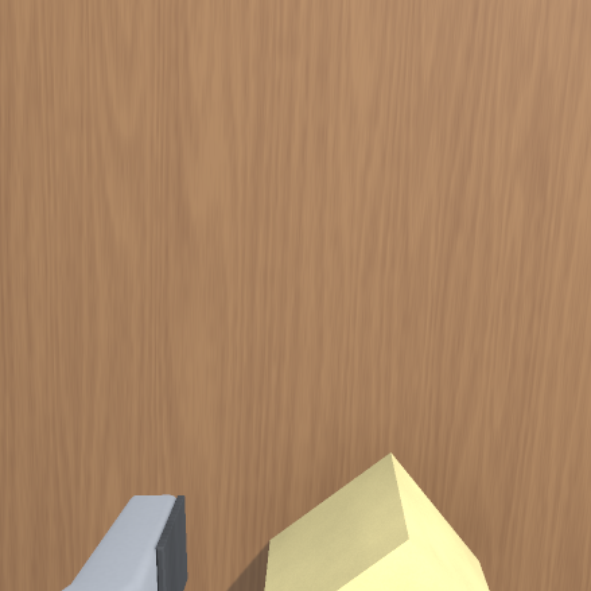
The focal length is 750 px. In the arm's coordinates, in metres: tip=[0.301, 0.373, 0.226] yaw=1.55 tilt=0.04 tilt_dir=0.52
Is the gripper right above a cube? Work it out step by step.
Cube: at (374, 549)
Spot straight below the gripper: (362, 294)
Error right in the image: about 0.002 m
Error up in the image: about -0.075 m
Image right, in the arm's axes = (cos(yaw), sin(yaw)) = (cos(1.55), sin(1.55)) = (0.021, 1.000)
Image up, in the arm's axes = (-sin(yaw), cos(yaw)) = (-1.000, 0.021)
Move = error right * image right + error up * image up = 0.002 * (0.021, 1.000) + (-0.075) * (-1.000, 0.021) = (0.075, 0.000) m
Target = tip + move = (0.301, 0.373) + (0.075, 0.000) = (0.376, 0.373) m
Length of the move = sqrt(0.075^2 + 0.000^2) = 0.075 m
Lined up (within 0.02 m)? 0.075 >= 0.02, so no
